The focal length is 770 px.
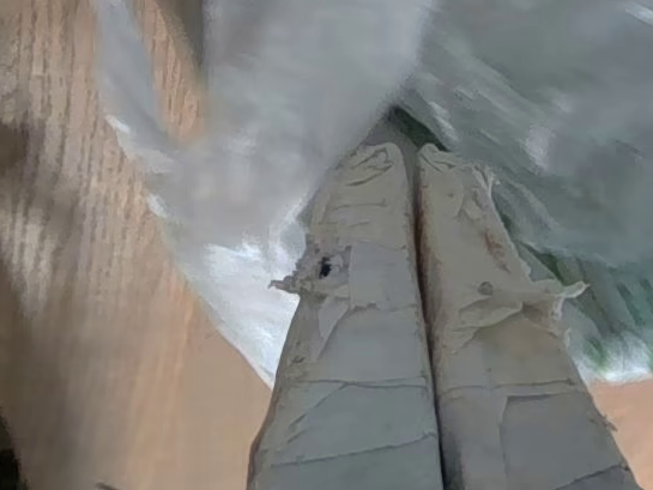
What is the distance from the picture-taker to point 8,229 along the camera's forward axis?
497mm

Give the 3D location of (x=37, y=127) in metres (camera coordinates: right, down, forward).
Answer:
(-0.169, -0.070, 0.456)

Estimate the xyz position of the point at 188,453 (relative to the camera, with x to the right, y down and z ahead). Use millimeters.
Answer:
(-125, 188, 716)

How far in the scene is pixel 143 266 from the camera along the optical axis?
55.6cm

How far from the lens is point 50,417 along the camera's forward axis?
0.623 m

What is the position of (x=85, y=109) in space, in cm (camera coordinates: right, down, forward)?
(-14.3, -8.1, 45.9)

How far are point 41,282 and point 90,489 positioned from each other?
0.257 meters

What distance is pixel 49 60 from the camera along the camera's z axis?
1.414 ft

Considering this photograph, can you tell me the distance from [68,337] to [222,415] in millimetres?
175

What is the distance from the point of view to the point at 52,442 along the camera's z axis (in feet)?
2.113

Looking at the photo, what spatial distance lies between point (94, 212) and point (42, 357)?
0.449ft

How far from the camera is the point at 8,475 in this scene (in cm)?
41.6

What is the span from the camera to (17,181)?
0.476m

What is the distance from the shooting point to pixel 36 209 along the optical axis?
0.494 m

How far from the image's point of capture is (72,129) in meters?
0.465
